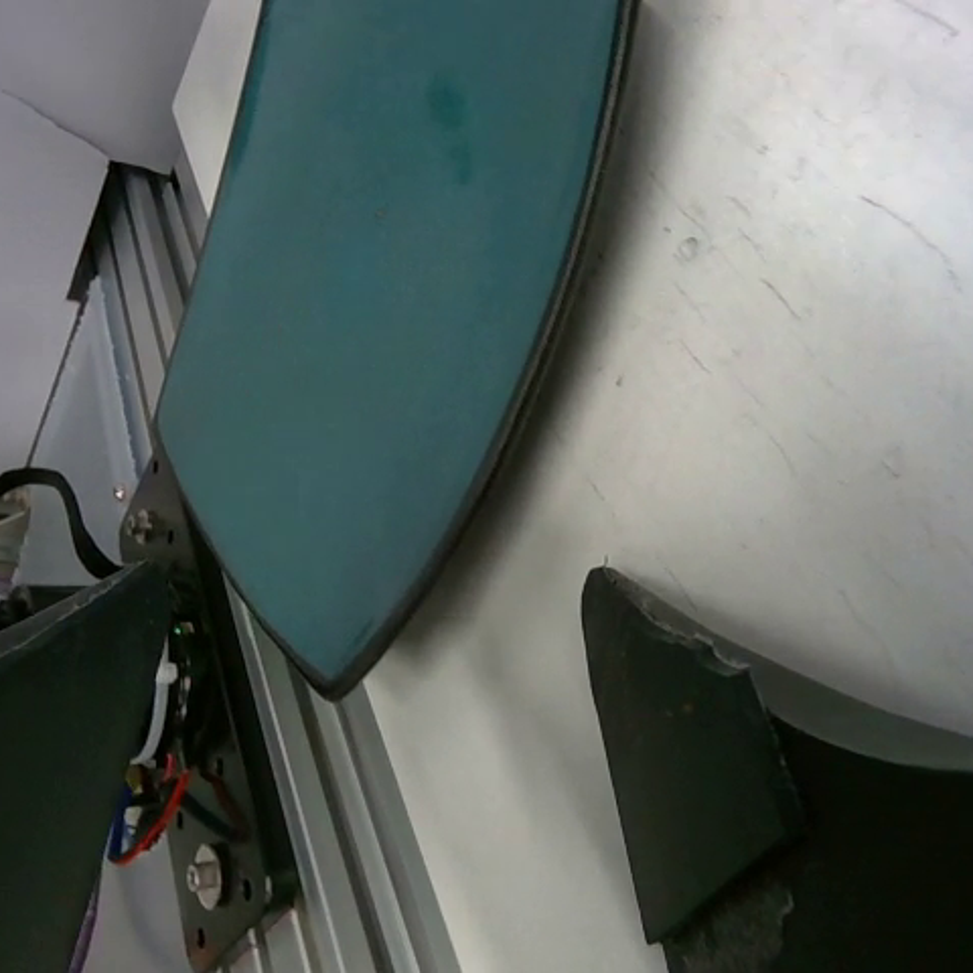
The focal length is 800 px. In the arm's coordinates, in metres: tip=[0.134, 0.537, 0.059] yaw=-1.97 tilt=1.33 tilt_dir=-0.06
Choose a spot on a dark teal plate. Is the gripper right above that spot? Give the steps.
Dark teal plate: at (418, 142)
Spot straight below the gripper: (518, 604)
Offset right in the picture ≈ -0.001 m
Offset up in the picture ≈ 0.106 m
Picture right, in the arm's axes = (cos(yaw), sin(yaw)) = (cos(-1.97), sin(-1.97)) = (-0.389, -0.921)
Picture up, in the arm's axes = (-sin(yaw), cos(yaw)) = (0.921, -0.389)
Move = offset right × picture right + offset up × picture up = -0.001 × (-0.389, -0.921) + 0.106 × (0.921, -0.389) = (0.098, -0.040) m
Target = tip + move = (0.134, 0.537) + (0.098, -0.040) = (0.232, 0.497) m
Distance to move = √(0.098² + (-0.040)²) = 0.106 m
Lined up (within 0.02 m)? 0.106 ≥ 0.02, so no
